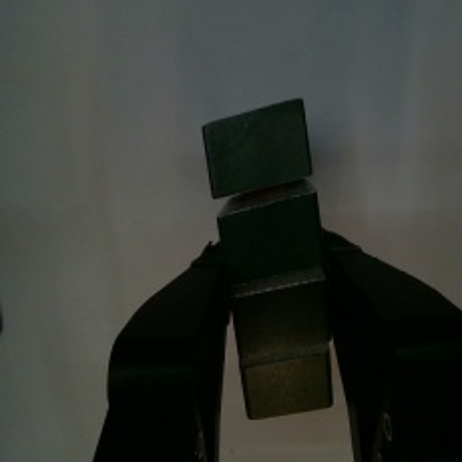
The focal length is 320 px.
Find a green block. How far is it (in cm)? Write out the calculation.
Location: (262, 155)
Endpoints: (208, 160), (308, 137)
Apparent span = sqrt((308 - 208)^2 + (160 - 137)^2) = 103 px
True span ≈ 3.0 cm
Depth = focal length * true span / apparent span = 320 * 3.0 / 103 = 9.3 cm
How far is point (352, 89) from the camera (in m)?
0.16
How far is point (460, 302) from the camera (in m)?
0.18
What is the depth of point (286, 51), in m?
0.16
